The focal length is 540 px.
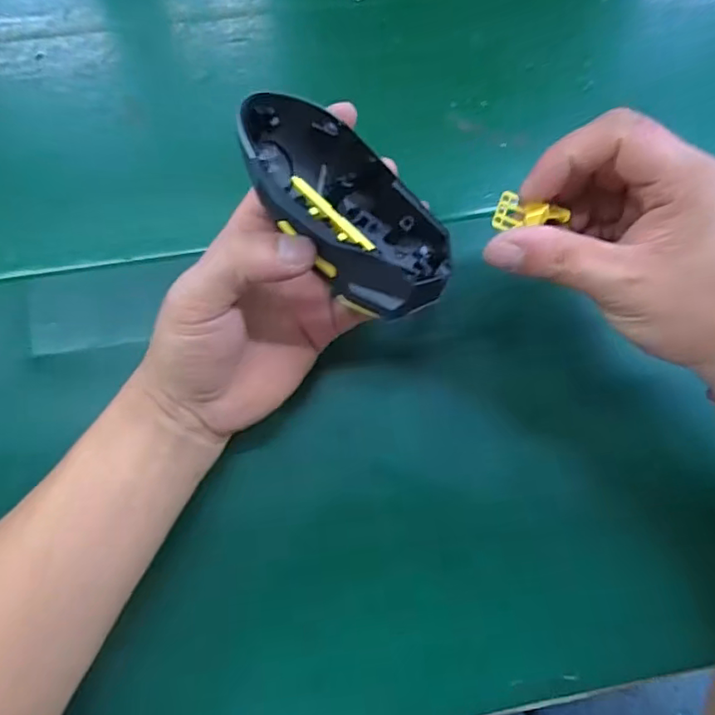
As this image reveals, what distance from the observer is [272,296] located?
0.960ft

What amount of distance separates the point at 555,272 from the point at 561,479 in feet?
0.52

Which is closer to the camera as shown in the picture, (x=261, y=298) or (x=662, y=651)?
(x=261, y=298)

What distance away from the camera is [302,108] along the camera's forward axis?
25.7cm

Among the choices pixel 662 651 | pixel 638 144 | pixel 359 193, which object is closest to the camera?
pixel 638 144

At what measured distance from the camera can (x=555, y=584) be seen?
1.098 ft

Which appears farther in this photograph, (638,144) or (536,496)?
(536,496)

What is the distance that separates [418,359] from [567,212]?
0.12m

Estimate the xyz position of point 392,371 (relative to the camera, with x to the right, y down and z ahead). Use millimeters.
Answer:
(22, 9, 344)

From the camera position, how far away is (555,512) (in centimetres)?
34.5

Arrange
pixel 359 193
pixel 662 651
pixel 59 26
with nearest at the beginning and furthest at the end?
pixel 359 193
pixel 662 651
pixel 59 26

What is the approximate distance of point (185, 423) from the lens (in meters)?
0.28

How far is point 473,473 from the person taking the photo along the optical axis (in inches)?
13.56

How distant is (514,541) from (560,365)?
118 millimetres

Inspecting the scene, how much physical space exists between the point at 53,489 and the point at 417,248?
220 mm

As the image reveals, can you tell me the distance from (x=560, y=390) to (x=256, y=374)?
8.01 inches

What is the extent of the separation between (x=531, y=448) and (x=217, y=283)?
0.23 metres

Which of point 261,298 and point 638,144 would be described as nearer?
point 638,144

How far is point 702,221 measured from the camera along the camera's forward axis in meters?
0.23

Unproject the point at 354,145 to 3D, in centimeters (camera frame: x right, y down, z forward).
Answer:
(-0.2, -10.6, 27.0)

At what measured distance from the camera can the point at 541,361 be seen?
0.36 metres

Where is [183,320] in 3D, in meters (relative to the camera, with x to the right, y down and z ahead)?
(-0.077, -0.016, 0.239)

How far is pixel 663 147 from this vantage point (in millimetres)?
230
